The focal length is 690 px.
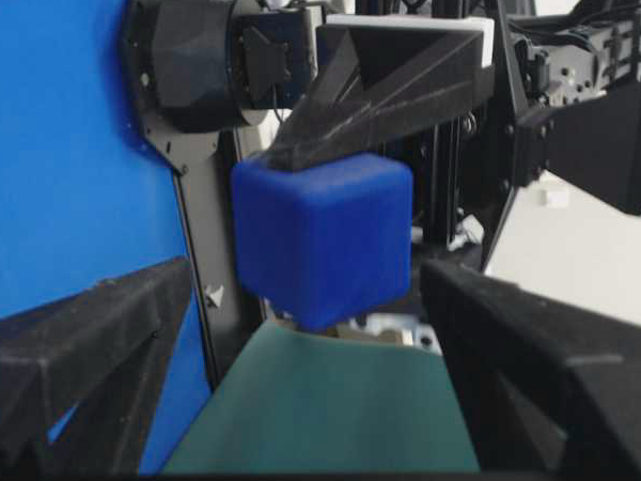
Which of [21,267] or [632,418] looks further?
[21,267]

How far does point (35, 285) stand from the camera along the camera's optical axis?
507 millimetres

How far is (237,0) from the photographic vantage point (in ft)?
2.070

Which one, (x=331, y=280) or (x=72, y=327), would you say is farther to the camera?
(x=331, y=280)

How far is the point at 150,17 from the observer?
0.620m

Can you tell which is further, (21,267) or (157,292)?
(21,267)

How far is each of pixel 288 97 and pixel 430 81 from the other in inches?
17.70

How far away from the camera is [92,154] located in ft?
1.866

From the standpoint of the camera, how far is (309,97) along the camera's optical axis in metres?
0.214

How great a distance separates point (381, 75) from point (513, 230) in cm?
322.9

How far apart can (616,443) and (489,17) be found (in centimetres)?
20.9

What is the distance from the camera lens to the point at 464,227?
27.5 centimetres

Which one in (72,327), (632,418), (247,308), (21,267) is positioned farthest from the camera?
(247,308)

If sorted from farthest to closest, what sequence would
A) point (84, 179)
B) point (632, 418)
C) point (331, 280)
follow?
point (84, 179)
point (331, 280)
point (632, 418)

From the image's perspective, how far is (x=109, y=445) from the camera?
11.9 centimetres

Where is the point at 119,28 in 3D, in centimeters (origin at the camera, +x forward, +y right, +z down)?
(60.1, -17.4, -18.3)

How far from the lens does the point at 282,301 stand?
0.190m

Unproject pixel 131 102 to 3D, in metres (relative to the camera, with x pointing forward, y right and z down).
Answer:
(0.611, -0.165, -0.121)

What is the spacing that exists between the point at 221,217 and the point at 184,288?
0.668m

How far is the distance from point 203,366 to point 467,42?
1.991 feet

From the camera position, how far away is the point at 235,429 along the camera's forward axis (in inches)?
29.31

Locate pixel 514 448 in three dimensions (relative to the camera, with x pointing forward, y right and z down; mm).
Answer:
(121, 34, 36)

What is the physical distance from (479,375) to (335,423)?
0.641 meters
